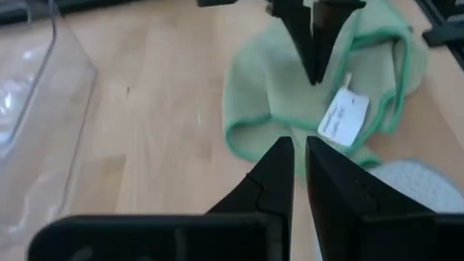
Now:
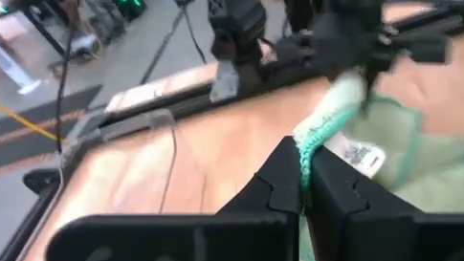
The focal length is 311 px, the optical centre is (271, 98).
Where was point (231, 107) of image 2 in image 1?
[130, 5]
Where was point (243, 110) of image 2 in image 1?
[144, 9]
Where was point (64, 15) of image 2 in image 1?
out of view
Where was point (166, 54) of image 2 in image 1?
out of view
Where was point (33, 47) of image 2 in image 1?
out of view
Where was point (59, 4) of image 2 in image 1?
out of view
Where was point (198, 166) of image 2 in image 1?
[88, 62]
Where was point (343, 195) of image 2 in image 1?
on the gripper
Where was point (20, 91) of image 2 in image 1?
out of view
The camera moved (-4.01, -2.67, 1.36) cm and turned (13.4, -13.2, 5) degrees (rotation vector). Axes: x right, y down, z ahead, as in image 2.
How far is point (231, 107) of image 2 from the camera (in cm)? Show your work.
Same point in image 1: (130, 5)
Lens distortion: small
Corrected for the turn = (130, 5) rotated by (-13.4, 13.2, -5) degrees = (209, 93)
Parallax in x = 209 - 231 = -22 px
Pixels from centre = 209 - 271 = -62 px
Depth = (focal length × move right - pixels from centre × move ahead) / parallax = (311 × (-4.01) - (-62) × 1.36) / (-22) = (-1247.11 - (-84.32)) / (-22) = -1162.79 / (-22) = 52.9 cm
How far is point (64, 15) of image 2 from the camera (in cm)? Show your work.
Same point in image 1: out of view, so can't triangulate
Depth by eye ≈ 404.5 cm
